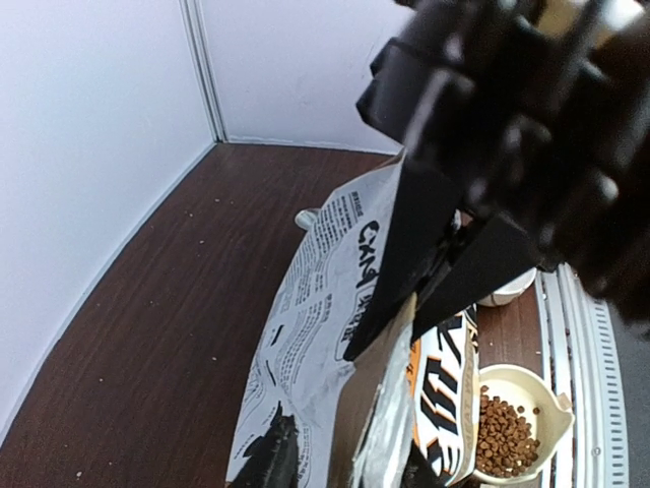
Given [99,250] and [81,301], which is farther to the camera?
[99,250]

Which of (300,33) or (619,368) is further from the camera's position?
(300,33)

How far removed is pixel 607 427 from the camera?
0.290 m

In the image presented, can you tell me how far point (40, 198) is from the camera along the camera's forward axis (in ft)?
1.297

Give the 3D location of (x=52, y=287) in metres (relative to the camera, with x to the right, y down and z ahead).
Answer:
(-0.468, 0.054, 0.435)

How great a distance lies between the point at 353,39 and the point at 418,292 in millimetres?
665

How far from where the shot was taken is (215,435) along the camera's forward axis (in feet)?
1.108

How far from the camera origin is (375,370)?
8.8 cm

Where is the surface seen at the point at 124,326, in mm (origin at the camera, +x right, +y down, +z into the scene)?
(-317, 109, 444)

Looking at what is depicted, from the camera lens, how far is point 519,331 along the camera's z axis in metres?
0.401

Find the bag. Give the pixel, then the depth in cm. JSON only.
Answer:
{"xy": [306, 337], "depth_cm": 19.4}

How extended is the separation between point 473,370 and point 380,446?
164mm

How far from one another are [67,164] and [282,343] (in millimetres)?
510

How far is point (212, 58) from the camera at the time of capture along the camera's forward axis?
0.697m

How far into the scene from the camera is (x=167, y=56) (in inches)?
23.45

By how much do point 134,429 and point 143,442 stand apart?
0.023 meters

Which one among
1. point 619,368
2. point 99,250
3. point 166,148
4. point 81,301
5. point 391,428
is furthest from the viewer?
point 166,148

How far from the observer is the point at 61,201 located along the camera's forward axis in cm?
43.7
